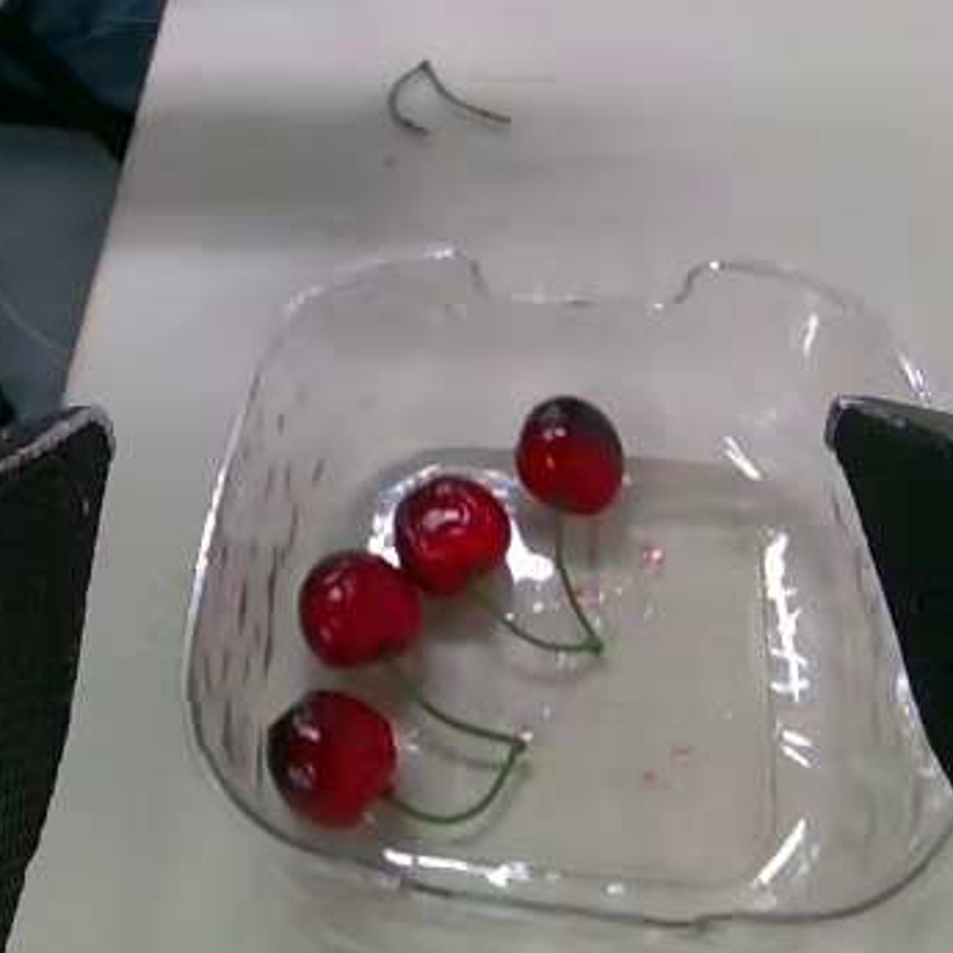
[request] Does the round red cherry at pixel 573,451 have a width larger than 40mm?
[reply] no
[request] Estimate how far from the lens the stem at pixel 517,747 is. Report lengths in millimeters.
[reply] approximately 268mm
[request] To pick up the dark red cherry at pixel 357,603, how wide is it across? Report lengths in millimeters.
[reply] approximately 31mm
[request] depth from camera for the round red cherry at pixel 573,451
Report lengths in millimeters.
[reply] approximately 292mm
